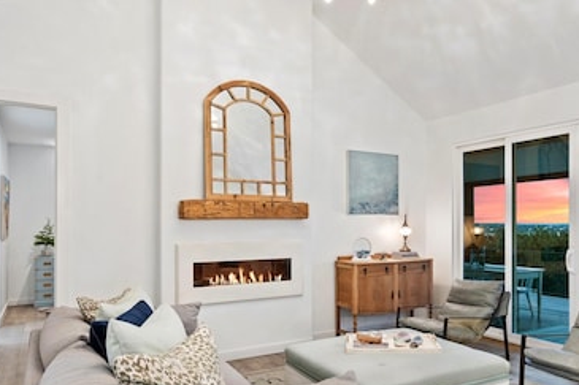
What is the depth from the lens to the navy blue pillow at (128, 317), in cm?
223.6
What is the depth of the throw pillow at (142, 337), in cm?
193.3
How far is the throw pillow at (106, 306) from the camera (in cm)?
290.4
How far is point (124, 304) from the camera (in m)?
2.744
